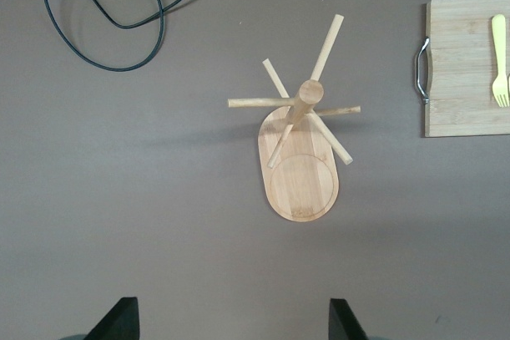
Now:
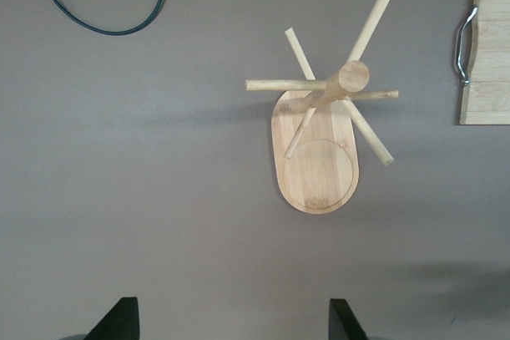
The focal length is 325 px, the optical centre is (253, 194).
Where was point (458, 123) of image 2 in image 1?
[424, 135]
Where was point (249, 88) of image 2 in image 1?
[230, 105]
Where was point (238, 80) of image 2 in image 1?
[227, 105]
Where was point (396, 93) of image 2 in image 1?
[358, 108]
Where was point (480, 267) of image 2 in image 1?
[457, 267]
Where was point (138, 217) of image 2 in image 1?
[140, 231]
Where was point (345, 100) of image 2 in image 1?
[310, 113]
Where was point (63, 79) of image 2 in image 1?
[75, 110]
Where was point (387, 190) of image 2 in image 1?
[366, 197]
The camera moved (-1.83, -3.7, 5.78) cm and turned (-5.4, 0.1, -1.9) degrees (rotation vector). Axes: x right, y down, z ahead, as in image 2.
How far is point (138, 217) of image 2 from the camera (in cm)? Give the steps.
Same point in image 1: (140, 231)
Lens distortion: small
With the camera's turn undone = (140, 231) rotated by (5.4, -0.1, 1.9) degrees = (139, 196)
Disparity in y = 196 − 217 = -21 px
Pixels from centre = 196 − 194 = 2 px
Depth = (focal length × move down − pixels from centre × move ahead) ÷ disparity = (325 × (-3.7) − 2 × 5.78) ÷ (-21) = (-1202.5 − 11.56) ÷ (-21) = -1214.06 ÷ (-21) = 57.8 cm
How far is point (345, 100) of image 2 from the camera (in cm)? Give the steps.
Same point in image 1: (310, 113)
Lens distortion: small
With the camera's turn undone = (310, 113) rotated by (5.4, -0.1, 1.9) degrees = (314, 82)
Disparity in x = 314 − 345 = -31 px
Pixels from centre = 314 − 253 = 61 px
Depth = (focal length × move right − pixels from centre × move ahead) ÷ disparity = (325 × (-1.83) − 61 × 5.78) ÷ (-31) = (-594.75 − 352.58) ÷ (-31) = -947.33 ÷ (-31) = 30.6 cm
